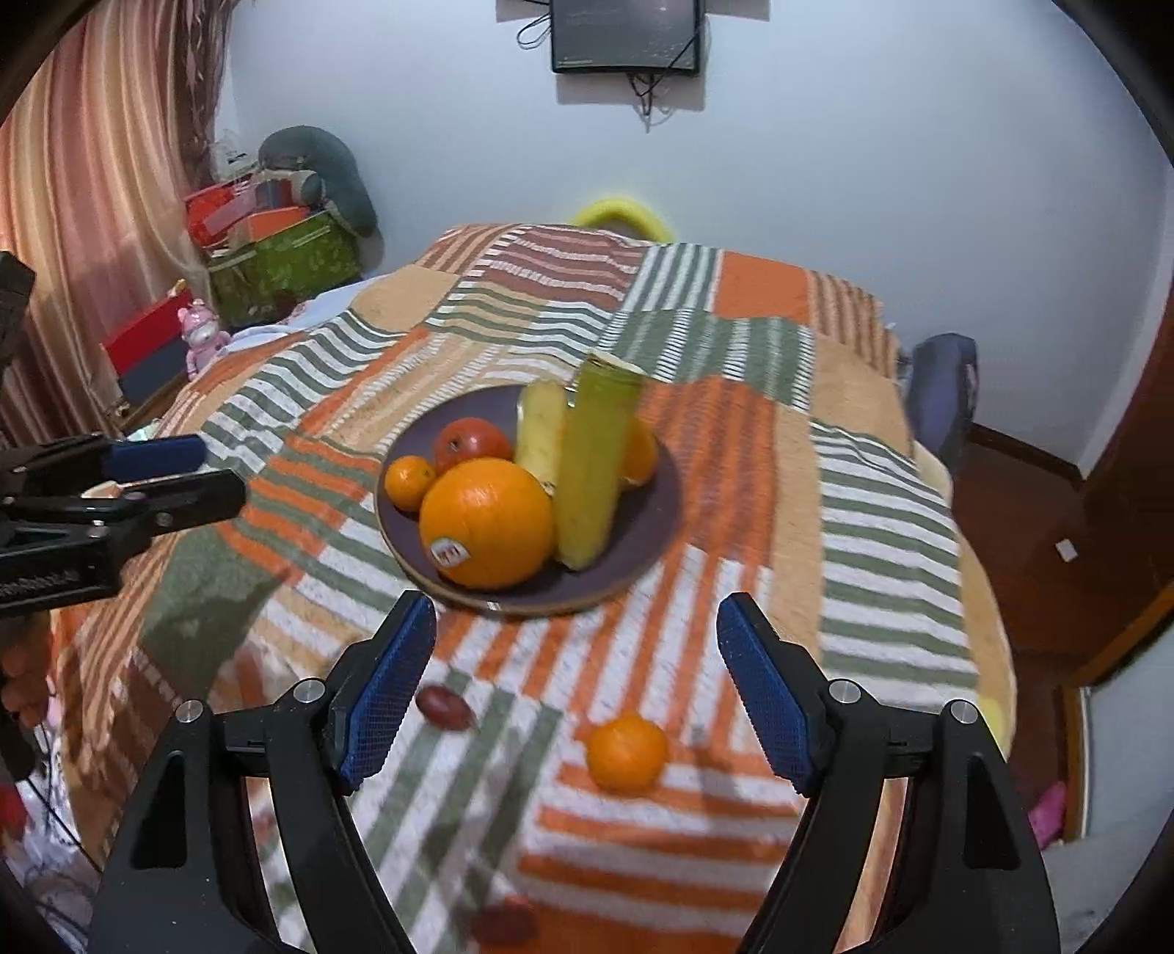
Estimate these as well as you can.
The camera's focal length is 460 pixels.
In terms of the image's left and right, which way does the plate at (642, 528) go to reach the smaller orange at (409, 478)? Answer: left
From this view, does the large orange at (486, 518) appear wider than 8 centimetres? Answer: no
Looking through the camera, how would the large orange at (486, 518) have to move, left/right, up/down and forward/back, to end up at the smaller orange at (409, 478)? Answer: left: 6 centimetres, up: 2 centimetres, forward: 5 centimetres
